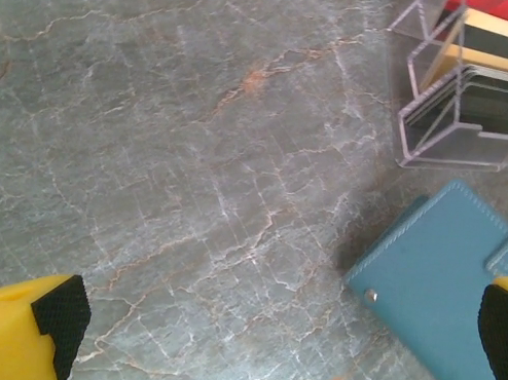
To be in the horizontal centre of the wrist-camera image, the card holder at (448, 294) would need to be nudged to the left.
In this shot, the vertical image direction of the card holder at (448, 294) with respect to the tan card at (505, 37) is down.
In the image, the sideways direction away from the tan card at (505, 37) for the gripper is left.
